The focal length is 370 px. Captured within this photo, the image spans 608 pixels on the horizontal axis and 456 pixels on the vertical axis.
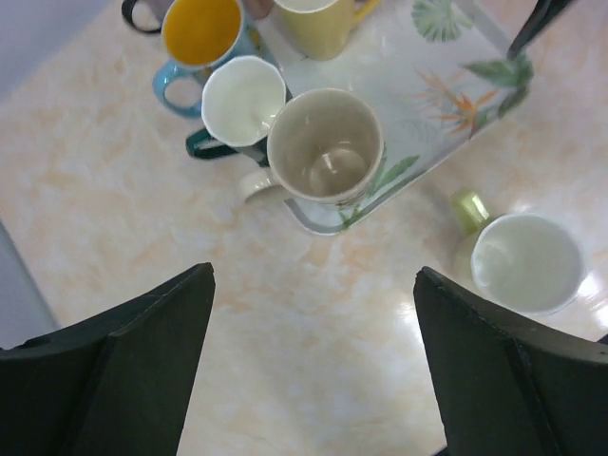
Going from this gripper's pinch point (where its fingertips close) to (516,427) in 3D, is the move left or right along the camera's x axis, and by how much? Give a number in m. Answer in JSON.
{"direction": "right", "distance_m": 0.041}

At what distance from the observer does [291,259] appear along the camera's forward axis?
433mm

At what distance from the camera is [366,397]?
1.323ft

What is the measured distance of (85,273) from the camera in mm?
477

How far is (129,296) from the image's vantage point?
0.46 meters

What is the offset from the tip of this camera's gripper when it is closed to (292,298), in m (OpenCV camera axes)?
(-0.020, 0.062, 0.279)

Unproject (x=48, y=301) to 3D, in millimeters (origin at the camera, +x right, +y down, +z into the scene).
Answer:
(-342, 96, 482)

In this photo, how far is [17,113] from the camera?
522mm

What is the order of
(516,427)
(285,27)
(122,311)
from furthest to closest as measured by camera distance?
(285,27), (122,311), (516,427)

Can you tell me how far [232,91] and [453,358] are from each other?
315 mm

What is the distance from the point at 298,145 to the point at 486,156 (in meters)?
0.21

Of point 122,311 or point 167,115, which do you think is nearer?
point 122,311

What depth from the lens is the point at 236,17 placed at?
35.5 centimetres

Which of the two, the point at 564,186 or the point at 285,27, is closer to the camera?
the point at 564,186

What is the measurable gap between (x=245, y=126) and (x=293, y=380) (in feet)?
0.92

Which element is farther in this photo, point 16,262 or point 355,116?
point 16,262

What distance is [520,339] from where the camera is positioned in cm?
7.7

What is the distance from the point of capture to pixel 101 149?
1.613ft

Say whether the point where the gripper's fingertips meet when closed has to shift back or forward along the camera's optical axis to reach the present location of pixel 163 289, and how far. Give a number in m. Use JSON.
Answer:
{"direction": "back", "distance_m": 0.035}

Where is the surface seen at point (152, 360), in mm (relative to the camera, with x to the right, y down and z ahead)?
(-40, 34, 95)

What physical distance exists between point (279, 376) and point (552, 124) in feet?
1.34

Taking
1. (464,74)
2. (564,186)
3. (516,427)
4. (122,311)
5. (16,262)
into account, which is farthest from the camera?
(16,262)

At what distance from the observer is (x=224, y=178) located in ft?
1.50

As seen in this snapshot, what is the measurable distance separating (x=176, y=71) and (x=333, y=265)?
260mm

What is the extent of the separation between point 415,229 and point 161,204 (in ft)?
1.02

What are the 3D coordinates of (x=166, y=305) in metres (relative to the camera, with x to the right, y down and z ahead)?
(-0.040, 0.022, 0.104)

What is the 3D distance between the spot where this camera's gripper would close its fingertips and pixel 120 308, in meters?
0.07
